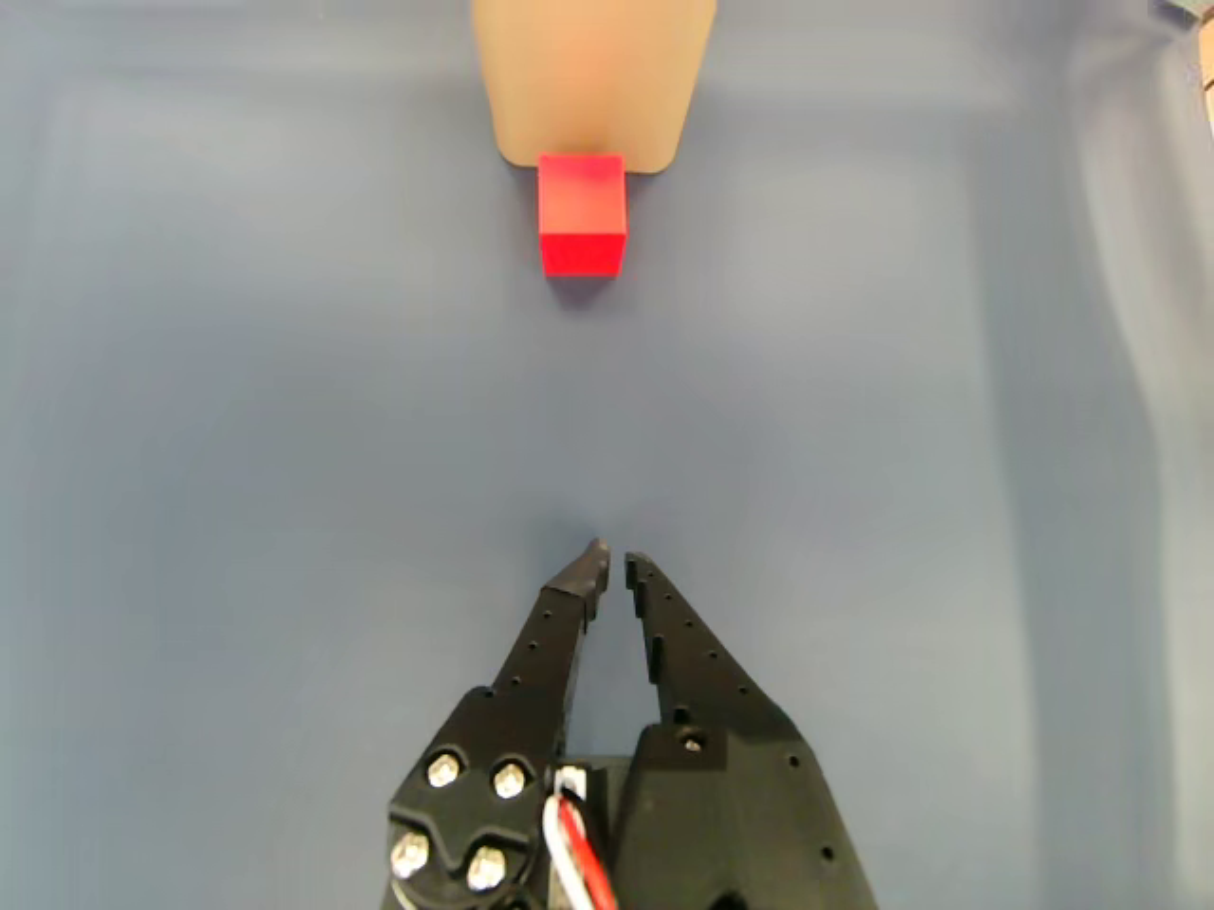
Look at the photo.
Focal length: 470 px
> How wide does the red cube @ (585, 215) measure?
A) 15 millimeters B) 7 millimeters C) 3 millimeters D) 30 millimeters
D
